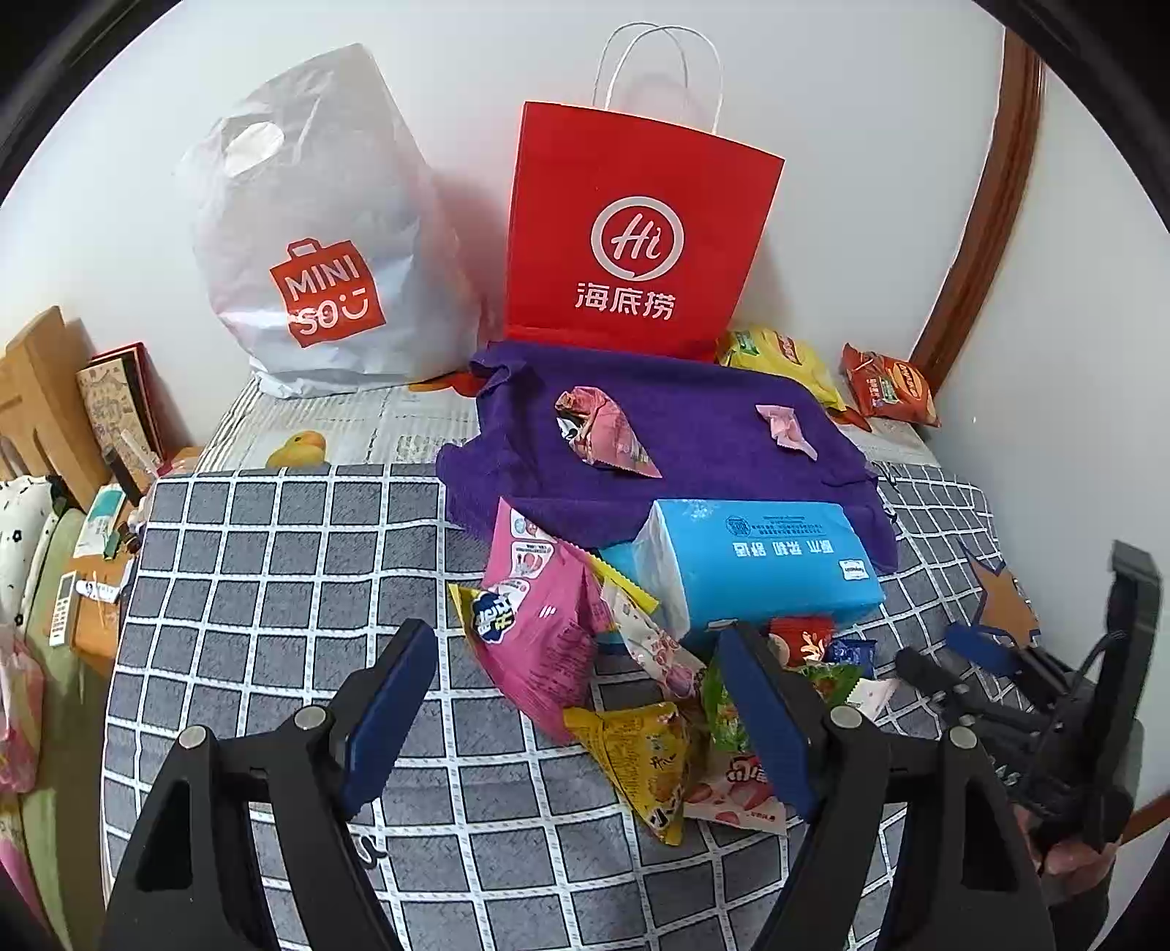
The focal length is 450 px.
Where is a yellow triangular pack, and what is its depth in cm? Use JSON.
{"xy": [644, 761], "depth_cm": 18.1}
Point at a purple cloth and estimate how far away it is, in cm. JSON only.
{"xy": [695, 440], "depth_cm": 40.5}
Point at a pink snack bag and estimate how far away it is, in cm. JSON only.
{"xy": [542, 630], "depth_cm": 20.7}
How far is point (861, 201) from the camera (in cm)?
40.8
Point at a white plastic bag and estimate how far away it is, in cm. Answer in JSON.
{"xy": [315, 249], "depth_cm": 26.5}
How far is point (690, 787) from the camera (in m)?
0.199
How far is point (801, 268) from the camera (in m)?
0.489
